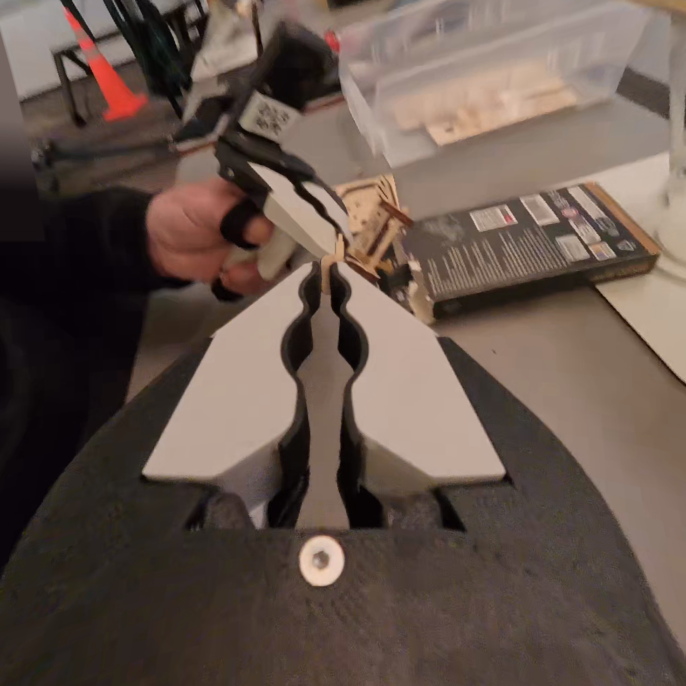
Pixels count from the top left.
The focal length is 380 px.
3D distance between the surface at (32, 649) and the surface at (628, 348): 12.2 in
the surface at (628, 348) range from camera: 10.2 in
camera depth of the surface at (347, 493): 9.7 in
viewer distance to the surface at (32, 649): 1.7 in
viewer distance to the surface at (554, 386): 10.1 in
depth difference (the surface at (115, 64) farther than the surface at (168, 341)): 126.4 in
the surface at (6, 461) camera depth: 10.4 in
